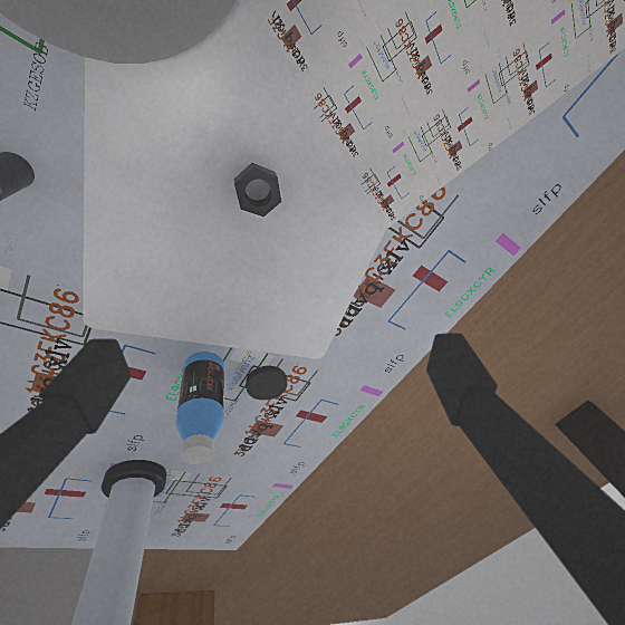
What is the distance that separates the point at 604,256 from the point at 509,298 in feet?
1.457

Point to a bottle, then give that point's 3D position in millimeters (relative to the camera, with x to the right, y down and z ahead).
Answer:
(200, 405), at (-117, 97, 341)

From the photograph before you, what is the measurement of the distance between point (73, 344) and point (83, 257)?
4.43 inches

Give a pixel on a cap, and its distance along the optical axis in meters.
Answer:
(266,383), 0.447 meters

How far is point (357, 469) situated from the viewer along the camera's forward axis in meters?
2.066

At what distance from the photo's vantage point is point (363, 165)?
319 mm

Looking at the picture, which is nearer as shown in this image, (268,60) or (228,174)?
(268,60)

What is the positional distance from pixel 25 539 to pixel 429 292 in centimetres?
77.8

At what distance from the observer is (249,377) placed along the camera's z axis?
44.1 centimetres

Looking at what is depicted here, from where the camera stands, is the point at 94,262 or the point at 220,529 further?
the point at 220,529

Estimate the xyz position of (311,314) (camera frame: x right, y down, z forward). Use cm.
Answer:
(-0.1, 0.2, 41.0)

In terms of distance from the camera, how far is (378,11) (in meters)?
0.255

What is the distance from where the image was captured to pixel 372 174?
1.070 feet

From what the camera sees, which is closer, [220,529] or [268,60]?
[268,60]

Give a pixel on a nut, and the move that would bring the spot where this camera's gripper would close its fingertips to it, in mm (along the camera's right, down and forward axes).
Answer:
[265, 202], offset (-33, -119, 191)

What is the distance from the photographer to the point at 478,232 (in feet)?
1.289

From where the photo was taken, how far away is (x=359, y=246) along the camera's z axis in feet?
1.212

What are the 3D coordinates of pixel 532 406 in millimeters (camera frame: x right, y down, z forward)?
(1403, 600, 2078)

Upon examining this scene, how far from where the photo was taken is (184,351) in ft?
1.320

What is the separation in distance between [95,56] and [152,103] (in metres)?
0.044
